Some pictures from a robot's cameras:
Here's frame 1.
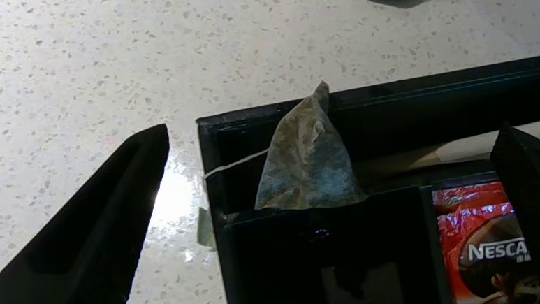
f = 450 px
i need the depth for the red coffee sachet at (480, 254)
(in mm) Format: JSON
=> {"result_mm": 194}
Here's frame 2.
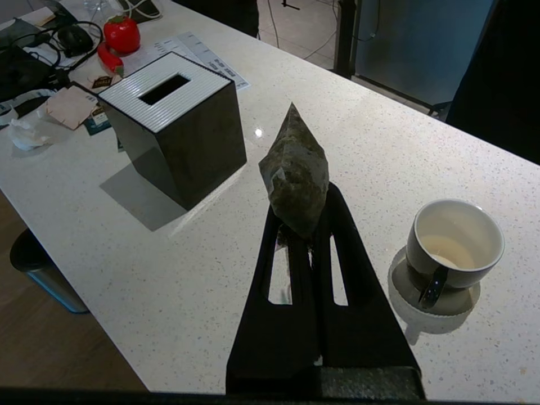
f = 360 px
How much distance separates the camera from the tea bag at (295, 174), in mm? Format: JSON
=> {"result_mm": 94}
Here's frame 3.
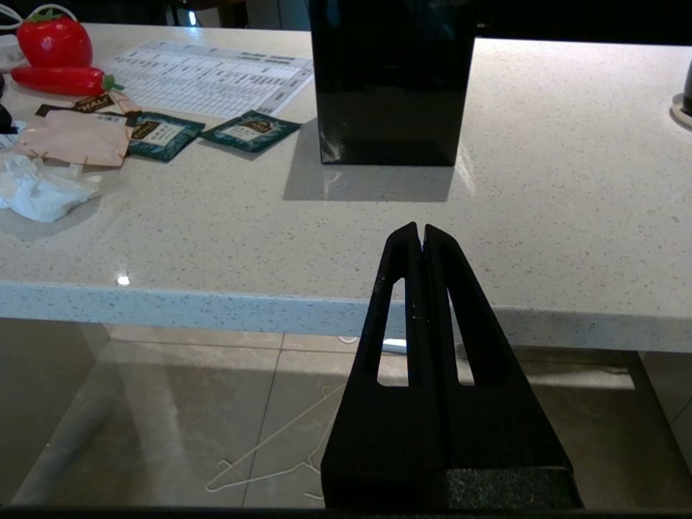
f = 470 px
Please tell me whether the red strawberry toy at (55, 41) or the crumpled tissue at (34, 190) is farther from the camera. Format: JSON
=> {"result": "red strawberry toy"}
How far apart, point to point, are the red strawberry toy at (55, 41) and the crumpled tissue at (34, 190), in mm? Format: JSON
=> {"result_mm": 302}
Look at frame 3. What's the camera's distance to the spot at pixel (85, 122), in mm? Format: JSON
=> {"result_mm": 485}
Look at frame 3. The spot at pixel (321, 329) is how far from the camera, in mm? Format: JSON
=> {"result_mm": 328}
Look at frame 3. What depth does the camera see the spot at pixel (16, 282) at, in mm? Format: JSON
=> {"result_mm": 337}
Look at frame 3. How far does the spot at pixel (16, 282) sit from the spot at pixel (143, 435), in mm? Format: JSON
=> {"result_mm": 959}
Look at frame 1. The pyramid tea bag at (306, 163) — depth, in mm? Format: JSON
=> {"result_mm": 150}
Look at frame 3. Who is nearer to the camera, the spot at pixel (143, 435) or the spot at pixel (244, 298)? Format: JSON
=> {"result": "spot at pixel (244, 298)"}
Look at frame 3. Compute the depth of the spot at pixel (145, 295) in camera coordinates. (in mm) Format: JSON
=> {"result_mm": 331}
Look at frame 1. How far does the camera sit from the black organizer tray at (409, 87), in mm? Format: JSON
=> {"result_mm": 174}
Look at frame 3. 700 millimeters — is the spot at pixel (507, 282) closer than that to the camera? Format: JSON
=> {"result": true}
